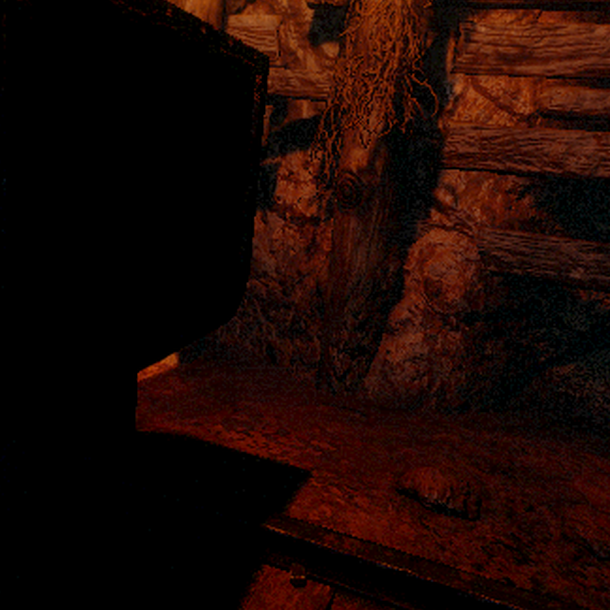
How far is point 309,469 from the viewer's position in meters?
2.40

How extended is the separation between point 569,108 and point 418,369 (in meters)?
1.50

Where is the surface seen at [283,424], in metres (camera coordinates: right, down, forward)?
(-0.11, 0.55, 2.85)

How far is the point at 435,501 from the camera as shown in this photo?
227 centimetres

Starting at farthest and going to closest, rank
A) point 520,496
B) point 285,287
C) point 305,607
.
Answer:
point 285,287 → point 520,496 → point 305,607

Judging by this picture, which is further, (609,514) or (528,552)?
(609,514)

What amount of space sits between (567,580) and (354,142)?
2014mm

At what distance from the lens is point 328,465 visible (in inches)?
97.8

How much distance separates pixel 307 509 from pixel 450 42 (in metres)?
2.49

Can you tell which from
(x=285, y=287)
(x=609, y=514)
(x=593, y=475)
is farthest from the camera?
(x=285, y=287)

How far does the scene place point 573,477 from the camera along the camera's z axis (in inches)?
110

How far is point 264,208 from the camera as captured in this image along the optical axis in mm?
3915

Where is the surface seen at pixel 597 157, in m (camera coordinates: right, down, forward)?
(1.41, -0.73, 3.03)

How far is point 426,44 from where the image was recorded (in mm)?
2936

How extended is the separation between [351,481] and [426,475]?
28 centimetres

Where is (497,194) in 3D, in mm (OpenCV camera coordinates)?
(996, -586, 3225)

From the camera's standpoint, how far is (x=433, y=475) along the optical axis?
2.32 m

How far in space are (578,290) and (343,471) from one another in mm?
1873

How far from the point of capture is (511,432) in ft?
10.3

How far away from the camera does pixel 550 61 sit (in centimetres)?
300

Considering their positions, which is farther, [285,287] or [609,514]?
[285,287]

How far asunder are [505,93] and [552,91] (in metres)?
0.22

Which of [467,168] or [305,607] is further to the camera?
[467,168]
